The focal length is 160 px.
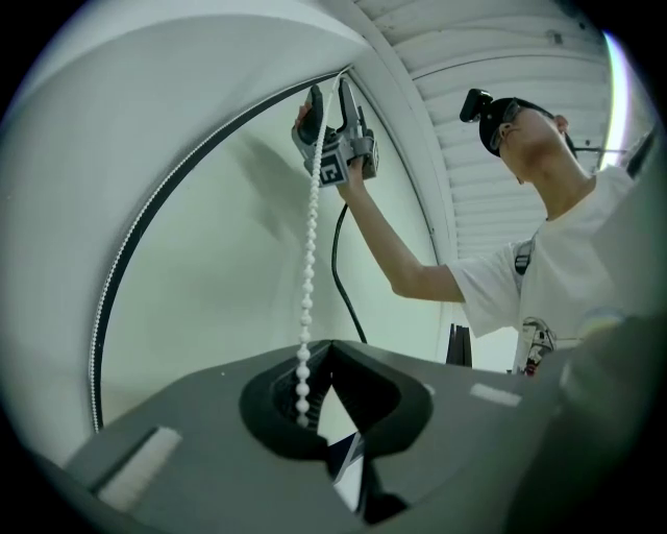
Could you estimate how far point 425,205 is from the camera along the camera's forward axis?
1.364 metres

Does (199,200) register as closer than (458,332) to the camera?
Yes

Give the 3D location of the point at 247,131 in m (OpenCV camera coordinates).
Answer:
(-0.163, -0.255, 0.227)

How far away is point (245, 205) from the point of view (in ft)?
0.775

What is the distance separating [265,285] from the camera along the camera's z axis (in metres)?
0.257

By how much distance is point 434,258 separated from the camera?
68.73 inches

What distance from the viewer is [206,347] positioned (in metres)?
0.174

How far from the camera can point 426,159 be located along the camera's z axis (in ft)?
3.337

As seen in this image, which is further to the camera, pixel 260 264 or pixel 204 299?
pixel 260 264

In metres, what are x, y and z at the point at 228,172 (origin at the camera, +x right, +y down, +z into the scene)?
(-0.173, -0.153, 0.212)

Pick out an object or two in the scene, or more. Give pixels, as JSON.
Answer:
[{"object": "beads", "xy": [306, 314]}, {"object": "person", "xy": [542, 282]}]

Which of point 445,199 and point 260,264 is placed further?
point 445,199

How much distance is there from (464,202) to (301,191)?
1.914m

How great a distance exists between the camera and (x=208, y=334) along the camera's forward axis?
0.180 metres

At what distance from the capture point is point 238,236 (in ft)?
0.743

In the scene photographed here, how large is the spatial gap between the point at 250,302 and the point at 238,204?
162 millimetres

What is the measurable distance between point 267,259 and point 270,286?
48 millimetres

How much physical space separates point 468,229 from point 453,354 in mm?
1928
